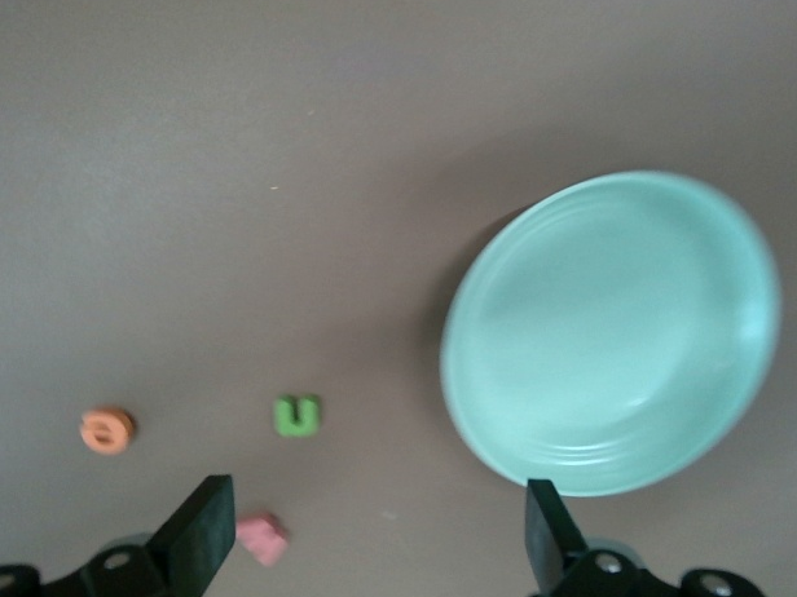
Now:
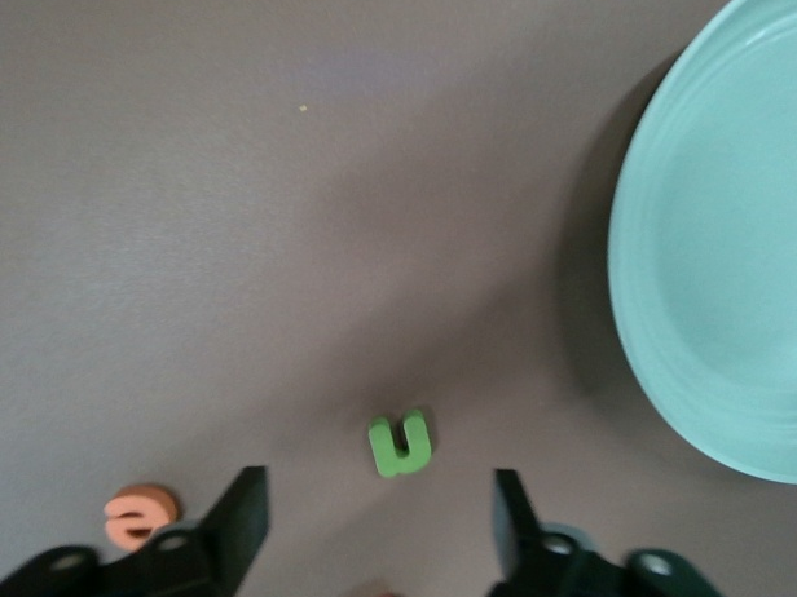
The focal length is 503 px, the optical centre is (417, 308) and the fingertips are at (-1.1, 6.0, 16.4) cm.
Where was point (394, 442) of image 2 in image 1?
[291, 413]
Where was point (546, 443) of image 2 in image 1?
[396, 435]
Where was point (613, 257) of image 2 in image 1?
[447, 336]
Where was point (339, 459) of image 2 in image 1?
[252, 417]
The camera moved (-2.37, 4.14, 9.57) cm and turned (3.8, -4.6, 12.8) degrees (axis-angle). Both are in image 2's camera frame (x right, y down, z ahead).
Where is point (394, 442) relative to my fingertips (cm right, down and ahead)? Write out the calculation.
In image 1: (291, 413)
Lens distortion: small
With the camera's turn undone = (291, 413) rotated by (-3.8, 4.6, -12.8) degrees = (361, 467)
Disparity in x = 361 - 394 = -33 px
Pixels from centre = 361 - 417 = -56 px
Depth = (focal length * move right - pixels from centre * move ahead) / disparity = (503 * (-2.37) - (-56) * 9.57) / (-33) = (-1192.11 - (-535.92)) / (-33) = -656.19 / (-33) = 19.9 cm
Right of the camera = (x - centre x) * depth / focal length = (394 - 417) * 19.9 / 503 = -0.9 cm
Down from the camera = (y - centre y) * depth / focal length = (442 - 308) * 19.9 / 503 = 5.3 cm
From the fingertips = (right, down, depth) - fingertips = (-0.9, 5.3, 19.9) - (-1.1, 6.0, 16.4) = (0.2, -0.7, 3.5) cm
Would closing now pinch that exact spot? no
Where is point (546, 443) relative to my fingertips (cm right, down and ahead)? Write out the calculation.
In image 1: (396, 435)
Lens distortion: small
With the camera's turn undone = (396, 435) rotated by (-3.8, 4.6, -12.8) degrees = (469, 468)
Disparity in x = 469 - 546 = -77 px
Pixels from centre = 469 - 417 = 52 px
Depth = (focal length * move right - pixels from centre * move ahead) / disparity = (503 * (-2.37) - 52 * 9.57) / (-77) = (-1192.11 - 497.64) / (-77) = -1689.75 / (-77) = 21.9 cm
Right of the camera = (x - centre x) * depth / focal length = (546 - 417) * 21.9 / 503 = 5.6 cm
Down from the camera = (y - centre y) * depth / focal length = (443 - 308) * 21.9 / 503 = 5.9 cm
From the fingertips = (right, down, depth) - fingertips = (5.6, 5.9, 21.9) - (-1.1, 6.0, 16.4) = (6.7, -0.1, 5.5) cm
Would closing now pinch that exact spot? no
